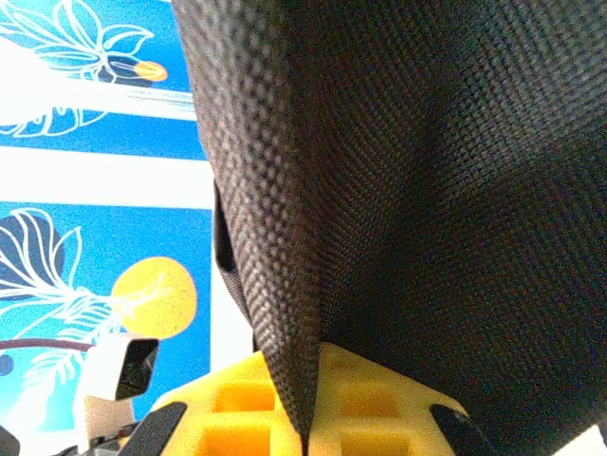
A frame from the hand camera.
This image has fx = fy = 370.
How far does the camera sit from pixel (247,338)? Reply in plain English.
In this image, the depth of pixel (247,338) is roughly 30 inches.
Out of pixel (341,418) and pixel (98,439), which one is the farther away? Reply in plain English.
In terms of distance to the camera, between pixel (341,418) and pixel (98,439) the larger belongs to pixel (98,439).
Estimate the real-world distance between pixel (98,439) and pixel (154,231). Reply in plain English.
distance from pixel (98,439) to pixel (154,231) is roughly 22 inches
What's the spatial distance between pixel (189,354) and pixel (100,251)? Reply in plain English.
From pixel (189,354) to pixel (100,251) it is 11 inches.
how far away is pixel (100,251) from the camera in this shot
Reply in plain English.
Pixel (100,251) is at a depth of 28 inches.
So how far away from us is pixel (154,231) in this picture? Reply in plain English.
Pixel (154,231) has a depth from the camera of 30 inches.
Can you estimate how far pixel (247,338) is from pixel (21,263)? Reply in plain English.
The Euclidean distance from pixel (21,263) to pixel (247,338) measures 18 inches.
